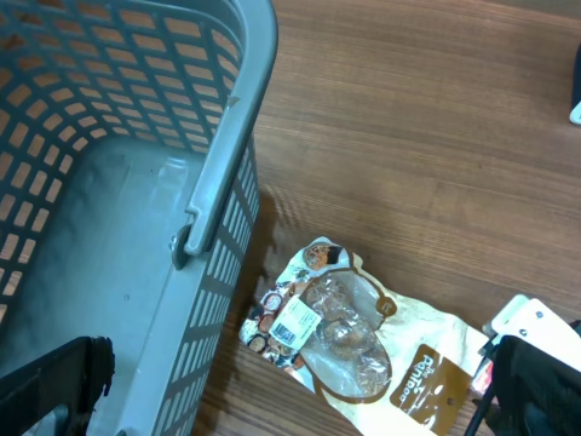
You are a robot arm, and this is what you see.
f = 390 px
Is point (550,302) nearer the camera than the basket seen at (226,144) is? (Y/N)
Answer:
N
depth from camera for point (237,383)
Give it in cm. No need to be exact.
Answer:
43
From where this photo was taken, how far away is point (55,294) in cm? No need to be exact.
Answer:
45
Please tell me the depth of point (557,80) as seen from the camera. Give it in cm. No need to be exact.
Answer:
50
What distance is there between point (249,310) and the basket seen at (226,144) in cm? No need to be exact.
Answer:
29
What distance is point (229,257) from the camera at in cm? No need to be exact.
Answer:
33
